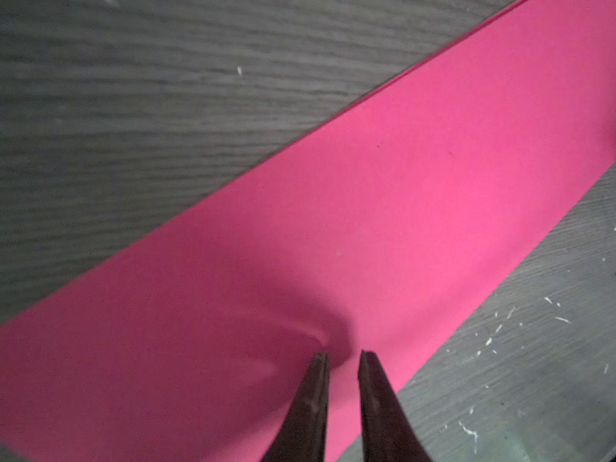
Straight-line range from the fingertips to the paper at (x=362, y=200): 0.059 meters.
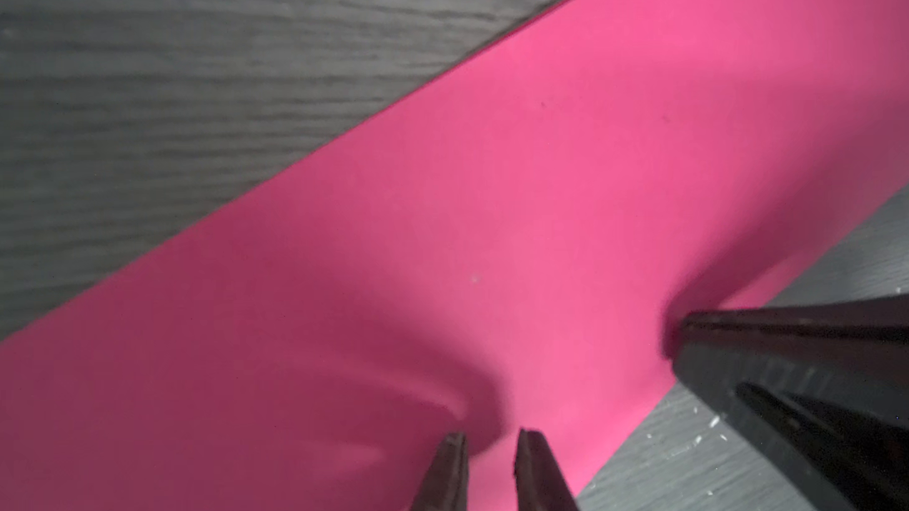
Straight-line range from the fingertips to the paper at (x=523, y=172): 0.061 meters.
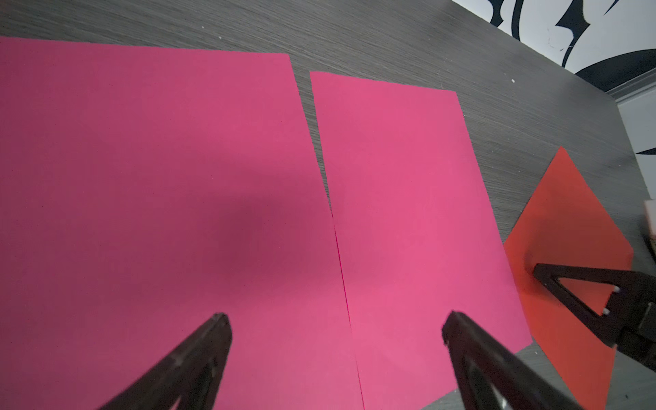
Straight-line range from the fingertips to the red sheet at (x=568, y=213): 0.439 meters.
